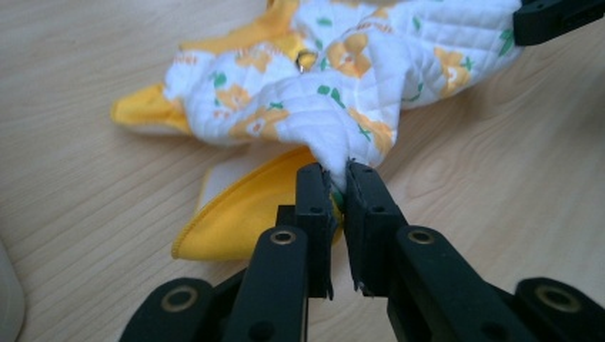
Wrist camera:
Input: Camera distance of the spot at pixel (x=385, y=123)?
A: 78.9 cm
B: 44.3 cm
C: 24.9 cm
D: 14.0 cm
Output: D
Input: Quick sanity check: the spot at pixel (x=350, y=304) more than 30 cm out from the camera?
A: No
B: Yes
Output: A
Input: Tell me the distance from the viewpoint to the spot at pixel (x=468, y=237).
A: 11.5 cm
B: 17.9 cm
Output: B
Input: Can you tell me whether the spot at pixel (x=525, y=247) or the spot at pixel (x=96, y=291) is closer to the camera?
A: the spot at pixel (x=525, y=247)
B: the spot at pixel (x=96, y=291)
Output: B
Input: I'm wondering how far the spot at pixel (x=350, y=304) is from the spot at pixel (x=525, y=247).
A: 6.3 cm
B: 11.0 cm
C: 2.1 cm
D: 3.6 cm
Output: B
